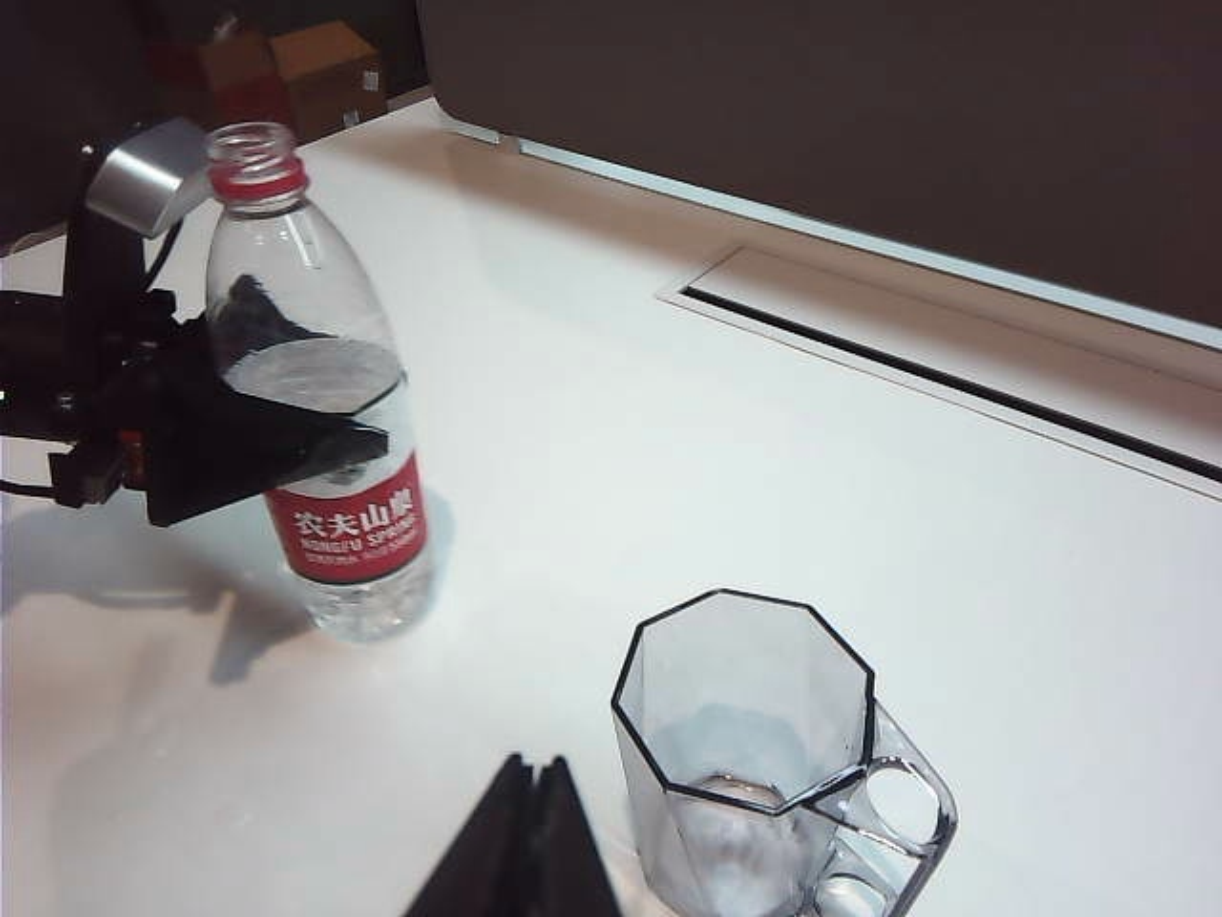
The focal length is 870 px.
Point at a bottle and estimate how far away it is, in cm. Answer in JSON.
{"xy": [298, 329], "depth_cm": 31.6}
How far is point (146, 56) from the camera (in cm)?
224.6
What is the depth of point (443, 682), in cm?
39.6
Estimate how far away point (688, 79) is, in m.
0.699
